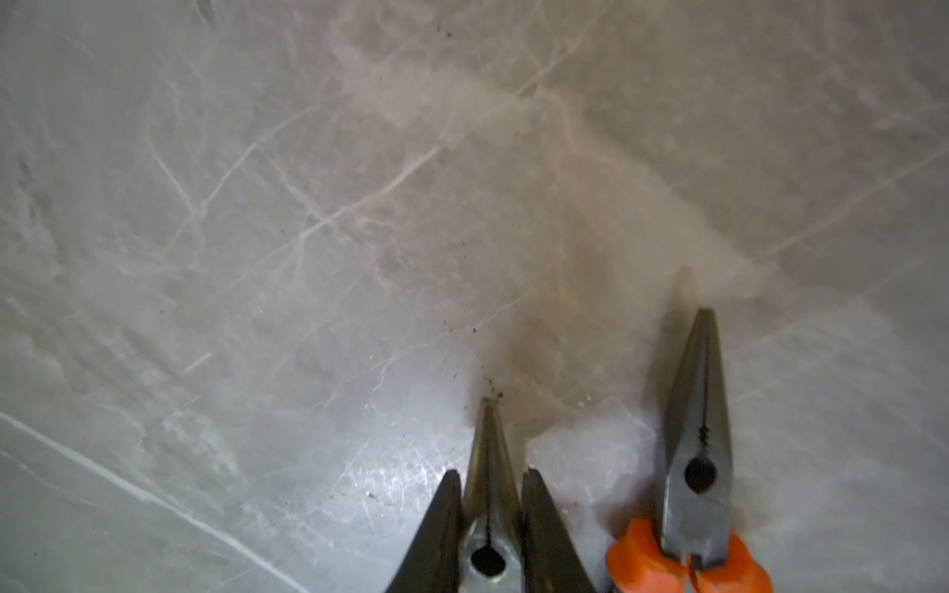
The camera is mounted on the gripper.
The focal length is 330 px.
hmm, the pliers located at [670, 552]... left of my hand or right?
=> Right.
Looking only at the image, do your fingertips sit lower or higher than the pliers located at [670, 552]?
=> Higher.
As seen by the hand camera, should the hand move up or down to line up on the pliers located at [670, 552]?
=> Down.
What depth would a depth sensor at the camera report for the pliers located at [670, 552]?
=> About 0.10 meters.
